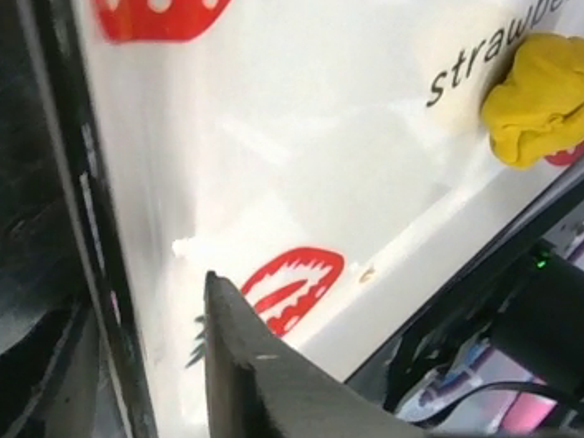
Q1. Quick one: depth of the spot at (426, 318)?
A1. 0.362 metres or so.

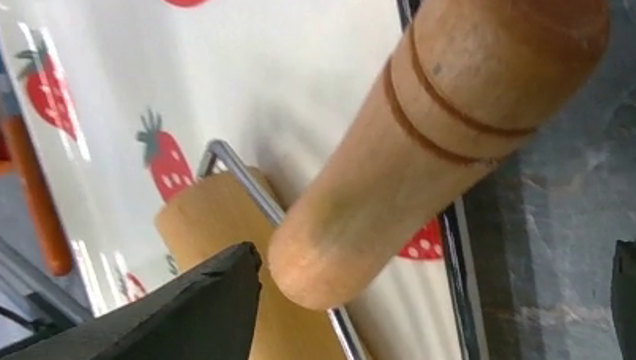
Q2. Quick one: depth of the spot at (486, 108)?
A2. 0.103 metres or so.

